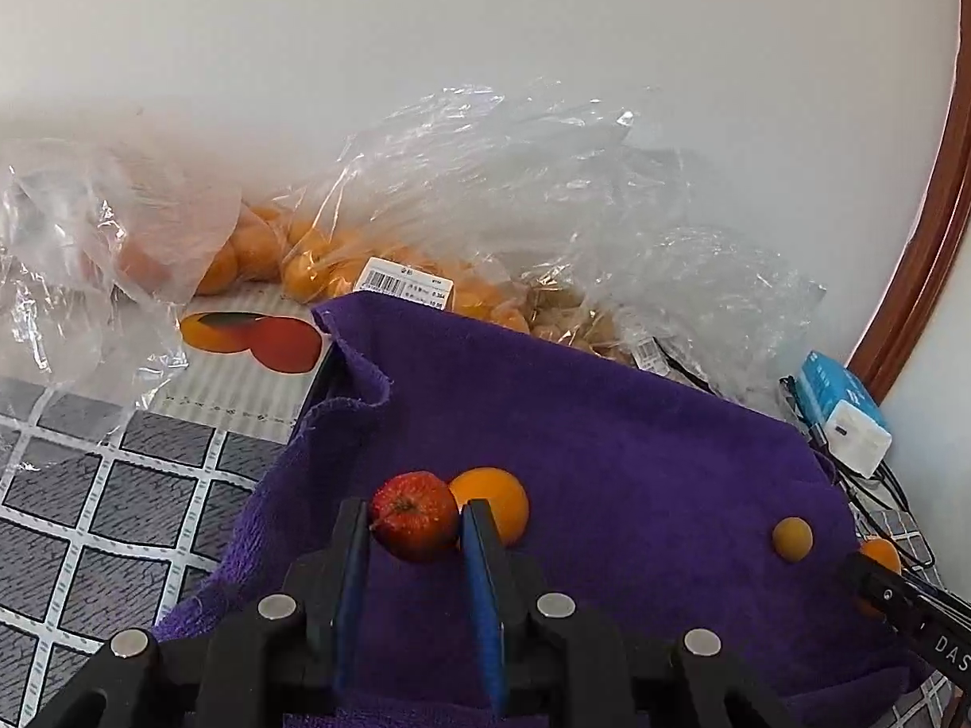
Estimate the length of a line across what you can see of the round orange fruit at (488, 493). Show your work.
Actual size ≈ 3.1 cm
Endpoints: (463, 472), (526, 525)
Size in the image = √((526 - 463)² + (525 - 472)²) = 82 px
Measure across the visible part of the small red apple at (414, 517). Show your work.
Actual size ≈ 2.2 cm
Endpoints: (414, 471), (414, 561)
Size in the image = 561 - 471 = 90 px
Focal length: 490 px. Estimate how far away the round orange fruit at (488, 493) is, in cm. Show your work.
Distance from the camera = focal length · actual size / size in the image = 490 · 3.1 / 82 = 18.5 cm
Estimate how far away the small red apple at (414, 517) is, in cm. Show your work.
Distance from the camera = focal length · actual size / size in the image = 490 · 2.2 / 90 = 12.0 cm
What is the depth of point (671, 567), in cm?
19.7
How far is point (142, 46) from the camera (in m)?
0.275
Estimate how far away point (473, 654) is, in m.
0.149
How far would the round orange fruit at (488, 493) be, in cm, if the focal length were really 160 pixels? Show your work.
Distance from the camera = focal length · actual size / size in the image = 160 · 3.1 / 82 = 6.0 cm
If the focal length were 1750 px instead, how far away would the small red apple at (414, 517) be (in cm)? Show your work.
Distance from the camera = focal length · actual size / size in the image = 1750 · 2.2 / 90 = 42.8 cm
